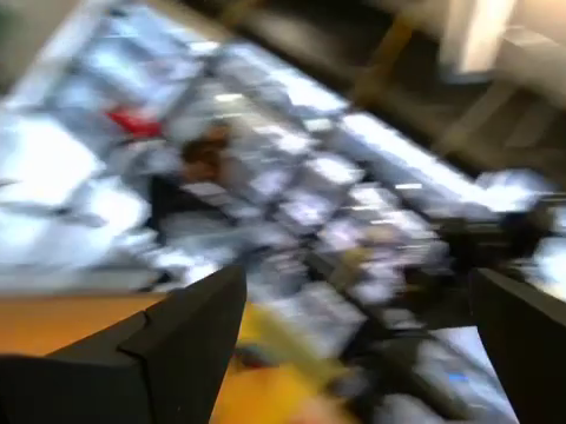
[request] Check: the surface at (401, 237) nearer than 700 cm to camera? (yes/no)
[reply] yes
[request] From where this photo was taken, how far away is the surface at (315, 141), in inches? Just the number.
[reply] 126.1
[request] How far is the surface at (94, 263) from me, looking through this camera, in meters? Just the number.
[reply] 2.584
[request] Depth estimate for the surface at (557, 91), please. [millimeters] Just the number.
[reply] 2457
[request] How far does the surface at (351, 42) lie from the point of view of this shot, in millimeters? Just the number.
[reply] 3175
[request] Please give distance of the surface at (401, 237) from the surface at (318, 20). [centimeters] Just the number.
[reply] 199.3
